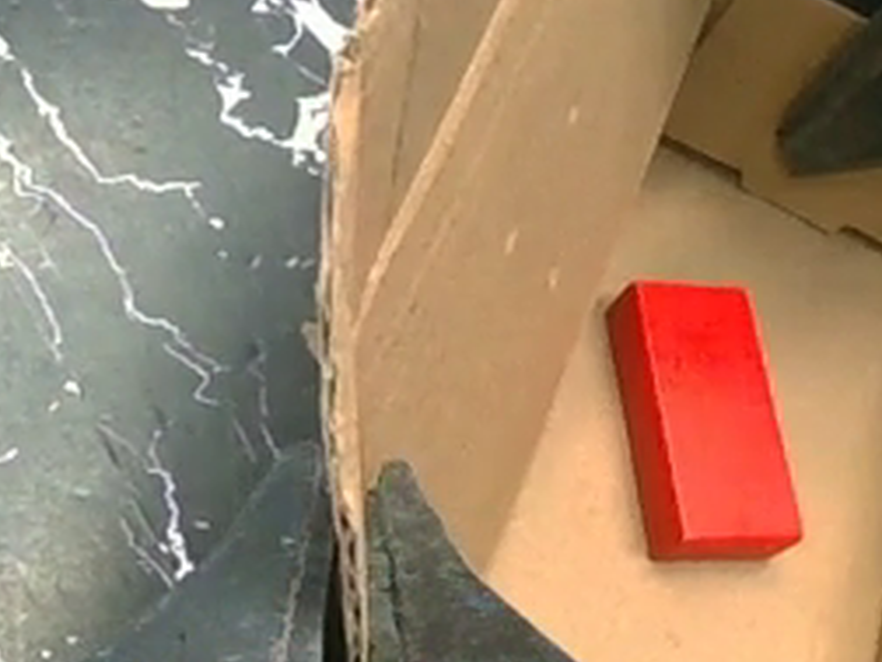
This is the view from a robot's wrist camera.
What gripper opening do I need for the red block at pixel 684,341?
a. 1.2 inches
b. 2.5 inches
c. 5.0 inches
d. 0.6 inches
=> a. 1.2 inches
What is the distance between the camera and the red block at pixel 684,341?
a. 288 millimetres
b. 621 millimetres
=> a. 288 millimetres
